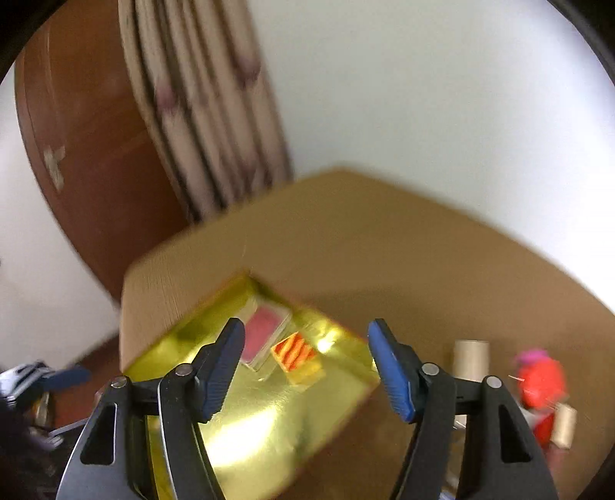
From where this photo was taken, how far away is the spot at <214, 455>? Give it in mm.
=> It's about 170 mm away.
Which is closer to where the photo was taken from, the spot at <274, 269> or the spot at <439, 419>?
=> That would be the spot at <439, 419>.
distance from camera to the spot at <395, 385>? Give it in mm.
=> Roughly 74 mm.
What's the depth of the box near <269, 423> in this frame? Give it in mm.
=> I'd say 195 mm.
